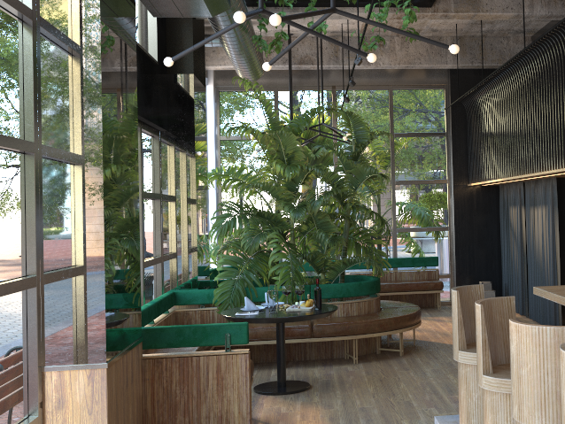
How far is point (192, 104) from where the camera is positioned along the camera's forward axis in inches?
360

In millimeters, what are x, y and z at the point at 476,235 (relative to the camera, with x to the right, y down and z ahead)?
(3271, 413, 13027)

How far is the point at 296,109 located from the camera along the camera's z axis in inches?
526

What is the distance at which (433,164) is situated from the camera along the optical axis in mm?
13284

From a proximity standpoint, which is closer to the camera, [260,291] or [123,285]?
[123,285]

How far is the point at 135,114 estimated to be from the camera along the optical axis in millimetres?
6136

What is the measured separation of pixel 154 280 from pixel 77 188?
394cm

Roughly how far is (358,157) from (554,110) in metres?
2.56

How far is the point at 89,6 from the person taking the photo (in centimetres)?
517

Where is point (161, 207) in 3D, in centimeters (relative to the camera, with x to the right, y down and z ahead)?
(-133, -5, 917)

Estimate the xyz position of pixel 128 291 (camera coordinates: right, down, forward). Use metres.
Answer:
(-1.06, 0.56, 5.80)

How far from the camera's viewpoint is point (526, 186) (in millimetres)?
11182

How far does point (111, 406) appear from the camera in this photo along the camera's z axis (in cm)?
525

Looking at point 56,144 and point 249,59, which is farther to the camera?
point 249,59

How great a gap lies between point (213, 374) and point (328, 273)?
12.0 ft

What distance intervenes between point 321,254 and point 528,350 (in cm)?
583

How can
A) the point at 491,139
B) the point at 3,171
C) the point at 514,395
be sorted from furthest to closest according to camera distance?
the point at 491,139
the point at 3,171
the point at 514,395

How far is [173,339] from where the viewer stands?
6.19 meters

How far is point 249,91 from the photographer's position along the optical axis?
1339cm

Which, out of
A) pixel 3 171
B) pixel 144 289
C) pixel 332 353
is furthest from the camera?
pixel 332 353

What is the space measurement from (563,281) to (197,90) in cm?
523

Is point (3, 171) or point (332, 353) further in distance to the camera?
point (332, 353)

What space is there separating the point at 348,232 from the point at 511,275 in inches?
145
